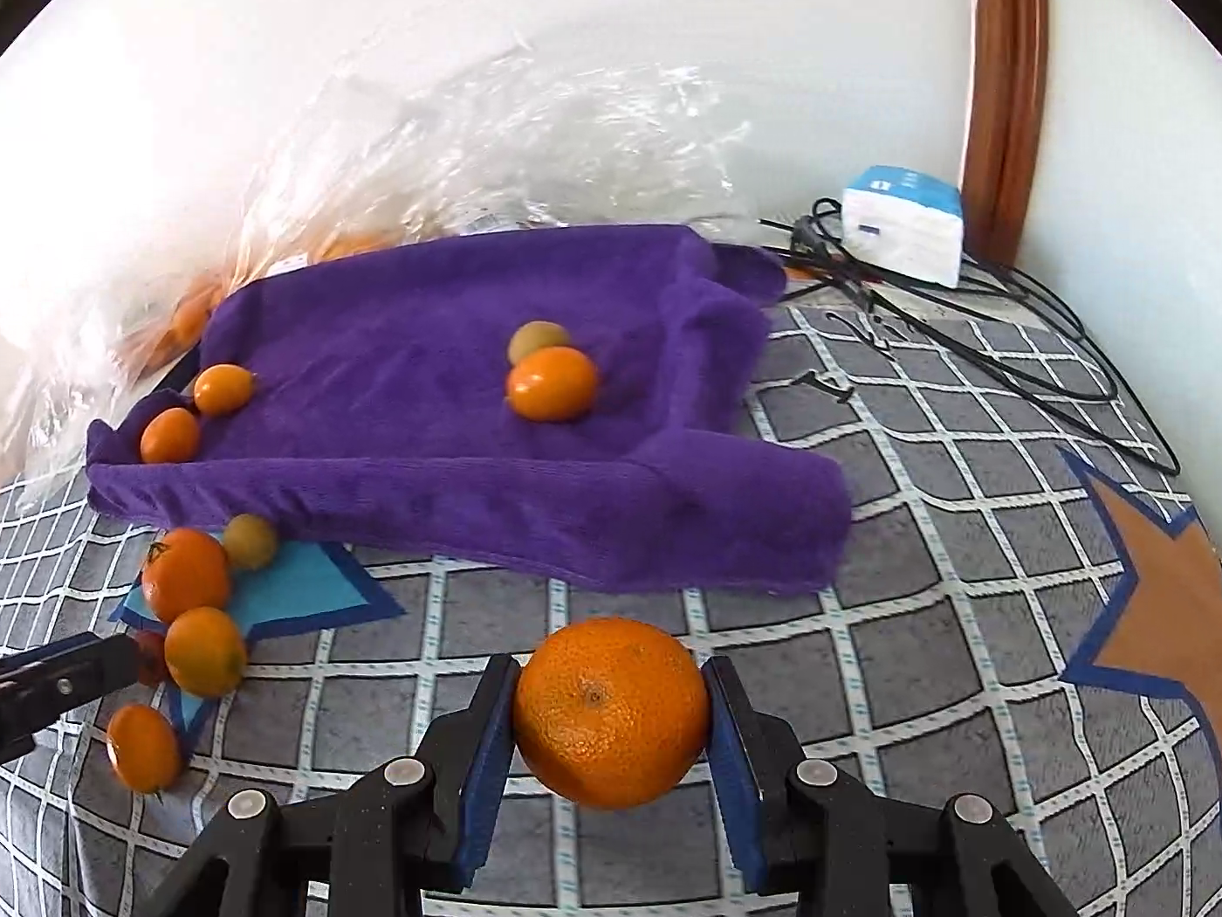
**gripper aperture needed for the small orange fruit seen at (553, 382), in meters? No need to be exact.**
0.04 meters

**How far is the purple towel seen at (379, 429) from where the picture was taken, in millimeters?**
228 millimeters

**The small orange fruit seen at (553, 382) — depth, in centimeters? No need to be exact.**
20 centimeters

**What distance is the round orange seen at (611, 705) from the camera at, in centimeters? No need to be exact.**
9 centimeters

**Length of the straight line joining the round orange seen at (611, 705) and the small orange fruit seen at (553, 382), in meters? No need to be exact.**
0.14 meters

